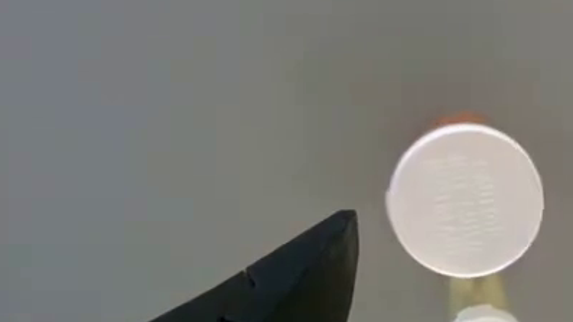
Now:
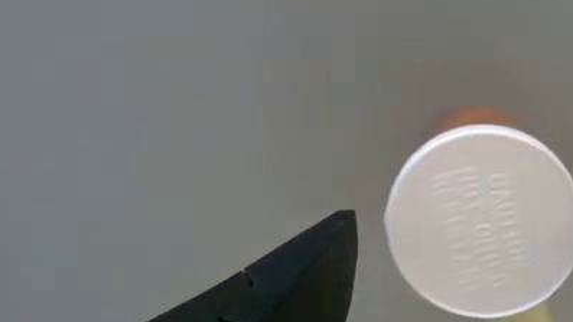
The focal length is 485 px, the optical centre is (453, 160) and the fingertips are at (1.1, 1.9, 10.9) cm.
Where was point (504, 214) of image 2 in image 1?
[484, 194]
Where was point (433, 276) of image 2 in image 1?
[424, 242]
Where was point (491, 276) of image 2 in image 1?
[469, 243]
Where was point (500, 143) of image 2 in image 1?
[480, 139]
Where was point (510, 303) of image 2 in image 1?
[480, 267]
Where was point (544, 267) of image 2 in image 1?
[512, 238]
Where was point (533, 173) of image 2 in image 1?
[506, 163]
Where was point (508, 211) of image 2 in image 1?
[487, 192]
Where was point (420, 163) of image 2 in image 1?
[416, 154]
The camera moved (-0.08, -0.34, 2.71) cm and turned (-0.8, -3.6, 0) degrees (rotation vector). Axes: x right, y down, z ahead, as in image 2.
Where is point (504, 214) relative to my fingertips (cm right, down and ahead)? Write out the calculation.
Same point in image 1: (484, 194)
Lens distortion: small
Without the rotation = (484, 194) rotated by (0.8, 3.6, 0) degrees = (515, 187)
Shift in y = 187 - 214 = -27 px
Pixels from centre = 187 - 160 = 27 px
Depth = (focal length * move down - pixels from centre * move ahead) / shift = (485 * (-0.34) - 27 * 2.71) / (-27) = (-164.9 - 73.17) / (-27) = -238.07 / (-27) = 8.8 cm
Right of the camera = (x - centre x) * depth / focal length = (504 - 453) * 8.8 / 485 = 0.9 cm
Down from the camera = (y - centre y) * depth / focal length = (214 - 160) * 8.8 / 485 = 1.0 cm
Offset = (right, down, depth) - fingertips = (0.9, 1.0, 8.8) - (1.1, 1.9, 10.9) = (-0.2, -0.9, -2.1) cm
If I closed now, would that point be between the fingertips? maybe
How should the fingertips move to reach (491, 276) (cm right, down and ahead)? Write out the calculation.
Same point in image 1: (469, 243)
Lens distortion: small
Without the rotation = (469, 243) rotated by (0.8, 3.6, 0) degrees = (500, 236)
Shift in y = 236 - 276 = -40 px
Pixels from centre = 236 - 160 = 76 px
Depth = (focal length * move down - pixels from centre * move ahead) / shift = (485 * (-0.34) - 76 * 2.71) / (-40) = (-164.9 - 205.96) / (-40) = -370.86 / (-40) = 9.3 cm
Right of the camera = (x - centre x) * depth / focal length = (491 - 453) * 9.3 / 485 = 0.7 cm
Down from the camera = (y - centre y) * depth / focal length = (276 - 160) * 9.3 / 485 = 2.2 cm
Offset = (right, down, depth) - fingertips = (0.7, 2.2, 9.3) - (1.1, 1.9, 10.9) = (-0.4, 0.3, -1.6) cm
If I closed now, would that point be between the fingertips? yes
